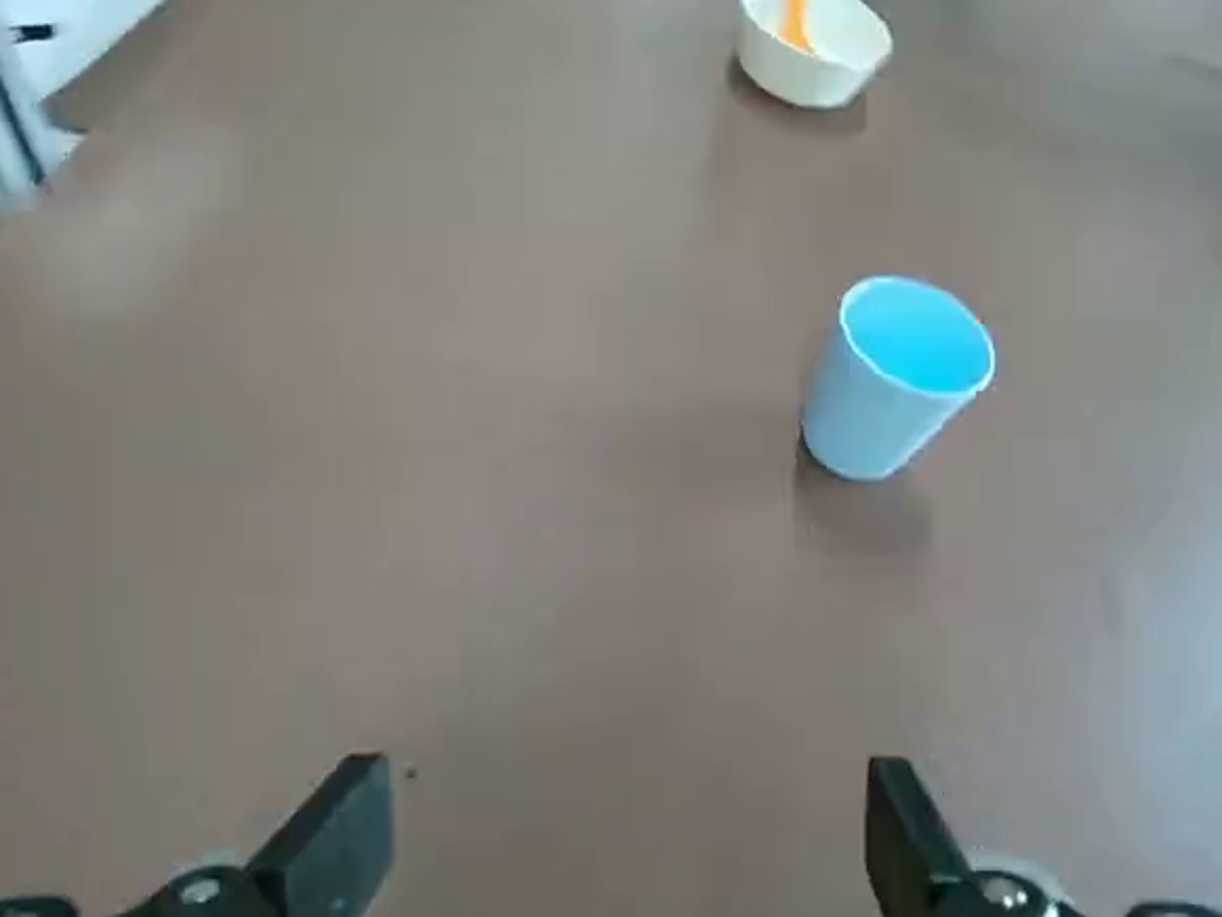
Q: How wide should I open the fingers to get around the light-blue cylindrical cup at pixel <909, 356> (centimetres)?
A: 7.0
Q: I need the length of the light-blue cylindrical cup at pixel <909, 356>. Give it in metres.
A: 0.102
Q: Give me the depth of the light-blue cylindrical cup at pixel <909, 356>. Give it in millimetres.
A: 418
